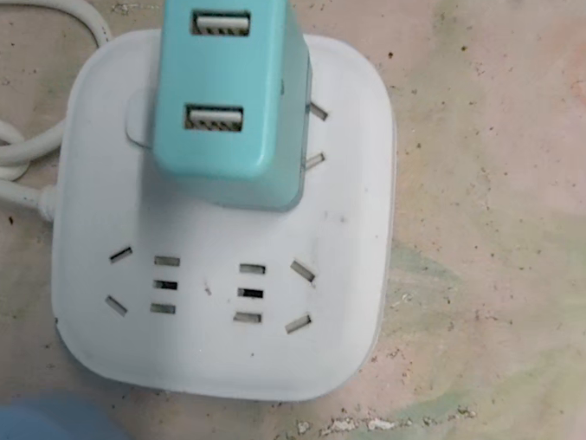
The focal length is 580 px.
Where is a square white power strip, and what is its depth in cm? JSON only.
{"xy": [202, 298], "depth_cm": 16.1}
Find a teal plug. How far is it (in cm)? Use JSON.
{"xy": [231, 103], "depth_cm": 11.7}
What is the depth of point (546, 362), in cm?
17.9
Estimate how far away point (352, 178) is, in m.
0.157
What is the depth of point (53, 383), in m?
0.197
